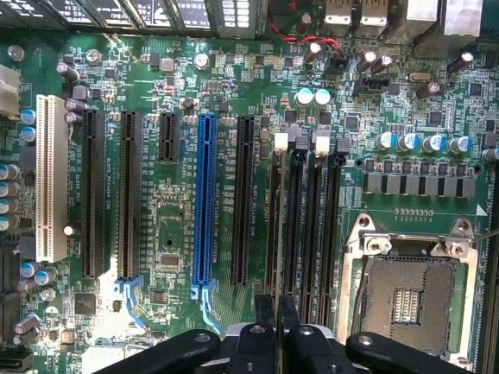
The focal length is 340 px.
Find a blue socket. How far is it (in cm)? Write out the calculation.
Location: (203, 198)
Opposite edges: (201, 287), (208, 113)
Span in pixels = √((208 - 201)² + (287 - 113)²) = 174 px
True span ≈ 9.0 cm
Distance from the camera = focal length × true span / span in pixels = 340 × 9.0 / 174 = 17.6 cm
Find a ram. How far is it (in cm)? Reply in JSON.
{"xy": [274, 225], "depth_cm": 18.6}
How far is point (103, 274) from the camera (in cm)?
18.8
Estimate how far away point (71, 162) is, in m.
0.183
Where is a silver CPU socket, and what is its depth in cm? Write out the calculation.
Location: (405, 293)
Opposite edges: (340, 281), (474, 293)
Span in pixels = √((474 - 340)² + (293 - 281)²) = 135 px
True span ≈ 7.8 cm
Distance from the camera = focal length × true span / span in pixels = 340 × 7.8 / 135 = 19.6 cm
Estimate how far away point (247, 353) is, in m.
0.096
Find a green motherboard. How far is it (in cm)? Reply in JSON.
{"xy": [178, 216], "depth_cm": 18.7}
